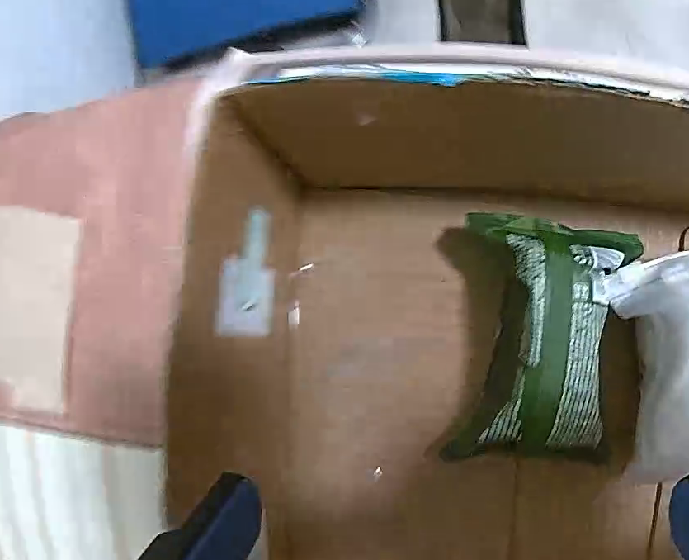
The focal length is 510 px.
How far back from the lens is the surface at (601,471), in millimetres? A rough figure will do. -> 221
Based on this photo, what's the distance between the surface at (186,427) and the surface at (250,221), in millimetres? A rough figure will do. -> 87
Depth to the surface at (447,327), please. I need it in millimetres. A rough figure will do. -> 244
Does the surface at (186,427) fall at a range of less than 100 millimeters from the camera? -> No
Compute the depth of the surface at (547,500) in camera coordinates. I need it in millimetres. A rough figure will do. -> 225
